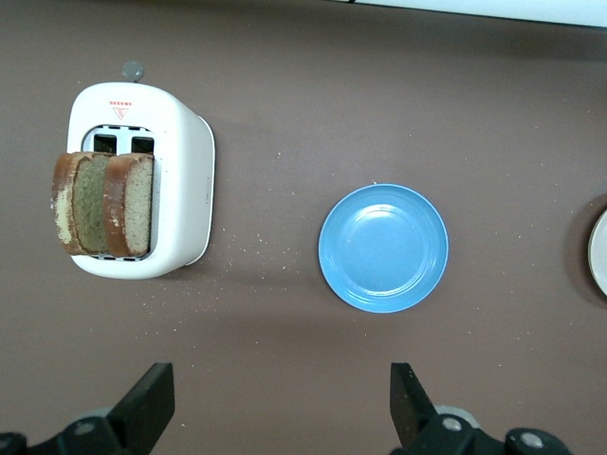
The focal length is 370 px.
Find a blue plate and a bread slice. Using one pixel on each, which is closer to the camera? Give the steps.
Blue plate: at (384, 242), depth ≈ 57.5 cm
Bread slice: at (127, 191), depth ≈ 34.1 cm
Compare the depths: 34.1 < 57.5
Closer to the camera: bread slice
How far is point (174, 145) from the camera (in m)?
0.405
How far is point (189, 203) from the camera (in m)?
0.441
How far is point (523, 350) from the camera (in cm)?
60.3
